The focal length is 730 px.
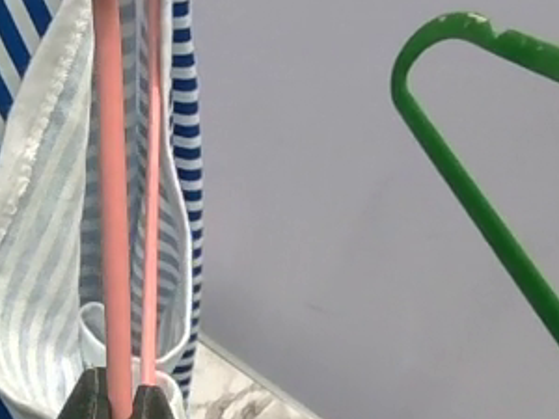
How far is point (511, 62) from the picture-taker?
0.549 metres

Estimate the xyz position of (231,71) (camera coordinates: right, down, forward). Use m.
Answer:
(-0.043, -0.118, 0.653)

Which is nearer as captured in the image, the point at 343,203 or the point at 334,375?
the point at 343,203

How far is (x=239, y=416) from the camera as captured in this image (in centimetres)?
66.9

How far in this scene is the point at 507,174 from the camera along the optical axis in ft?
1.895

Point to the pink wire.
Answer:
[118, 190]

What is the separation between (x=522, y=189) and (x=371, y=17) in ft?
0.554

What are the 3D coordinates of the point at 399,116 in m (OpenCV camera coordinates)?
(0.090, -0.070, 0.600)

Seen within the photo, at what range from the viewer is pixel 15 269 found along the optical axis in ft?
0.544

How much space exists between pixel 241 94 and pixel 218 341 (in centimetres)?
26.3

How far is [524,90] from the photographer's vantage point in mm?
551

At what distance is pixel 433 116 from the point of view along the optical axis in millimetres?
586

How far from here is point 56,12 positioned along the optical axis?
0.553 ft

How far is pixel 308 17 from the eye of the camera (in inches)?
23.75

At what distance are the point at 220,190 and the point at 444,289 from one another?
223mm

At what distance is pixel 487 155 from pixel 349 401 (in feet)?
0.945

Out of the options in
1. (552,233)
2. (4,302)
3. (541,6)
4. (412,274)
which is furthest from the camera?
(412,274)

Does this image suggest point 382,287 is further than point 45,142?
Yes
